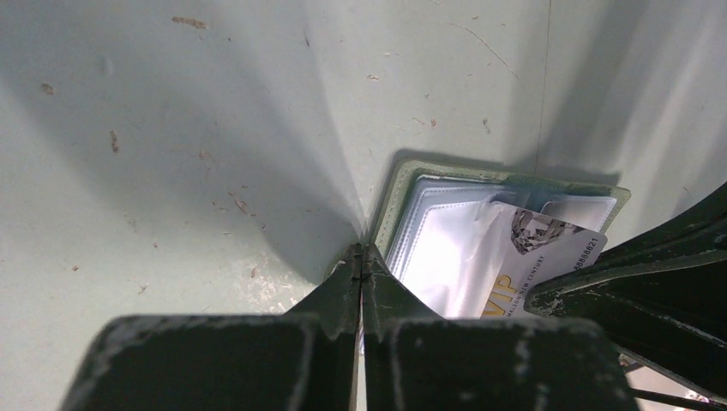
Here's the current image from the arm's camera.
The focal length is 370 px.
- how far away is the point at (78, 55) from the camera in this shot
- ~8.6 centimeters
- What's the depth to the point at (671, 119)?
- ~20.3 centimeters
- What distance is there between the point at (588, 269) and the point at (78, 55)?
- ~19.6 centimeters
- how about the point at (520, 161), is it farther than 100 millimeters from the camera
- yes
